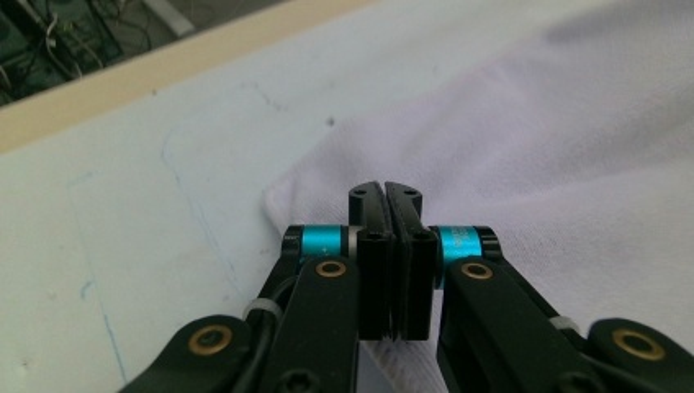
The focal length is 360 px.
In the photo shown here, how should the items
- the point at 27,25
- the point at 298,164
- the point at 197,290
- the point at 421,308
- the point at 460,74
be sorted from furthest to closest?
the point at 27,25 → the point at 460,74 → the point at 298,164 → the point at 197,290 → the point at 421,308

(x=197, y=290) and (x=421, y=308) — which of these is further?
(x=197, y=290)

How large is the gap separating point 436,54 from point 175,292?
21.8 cm

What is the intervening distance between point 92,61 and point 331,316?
1.579m

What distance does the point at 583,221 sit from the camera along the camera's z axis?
0.566 ft

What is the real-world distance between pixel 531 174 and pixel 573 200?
0.024 m

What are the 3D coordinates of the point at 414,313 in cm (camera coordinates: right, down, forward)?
(1.6, 2.7, 8.3)

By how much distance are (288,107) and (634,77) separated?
224mm

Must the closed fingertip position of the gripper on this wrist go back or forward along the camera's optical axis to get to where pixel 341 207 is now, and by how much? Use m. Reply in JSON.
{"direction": "forward", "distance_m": 0.065}

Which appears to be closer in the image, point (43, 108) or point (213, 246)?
point (213, 246)

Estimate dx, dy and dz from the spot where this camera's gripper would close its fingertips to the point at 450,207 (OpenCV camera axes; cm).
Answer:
(4.3, -0.2, 6.5)

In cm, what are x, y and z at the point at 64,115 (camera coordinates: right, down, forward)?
(-19.4, -5.6, 24.1)

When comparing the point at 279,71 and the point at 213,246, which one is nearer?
the point at 213,246

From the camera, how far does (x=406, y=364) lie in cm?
12.4

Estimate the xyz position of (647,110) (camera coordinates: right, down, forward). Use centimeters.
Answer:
(18.1, -5.2, 21.3)

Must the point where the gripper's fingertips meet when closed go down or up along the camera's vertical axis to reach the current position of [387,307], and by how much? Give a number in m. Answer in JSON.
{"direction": "down", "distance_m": 0.019}

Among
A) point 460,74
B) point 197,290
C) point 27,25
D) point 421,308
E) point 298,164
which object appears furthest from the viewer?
point 27,25

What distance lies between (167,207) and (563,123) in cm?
22.8

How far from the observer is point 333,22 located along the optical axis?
0.273m

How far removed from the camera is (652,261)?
6.31 inches

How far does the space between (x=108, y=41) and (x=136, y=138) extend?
4.563 ft

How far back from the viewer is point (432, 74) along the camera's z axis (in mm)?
236

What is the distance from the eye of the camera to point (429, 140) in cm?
20.4

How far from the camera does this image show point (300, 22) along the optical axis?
0.280 metres

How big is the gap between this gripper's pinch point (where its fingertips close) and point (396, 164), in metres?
0.086

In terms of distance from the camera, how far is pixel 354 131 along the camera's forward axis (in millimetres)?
209

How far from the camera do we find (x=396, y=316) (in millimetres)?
87
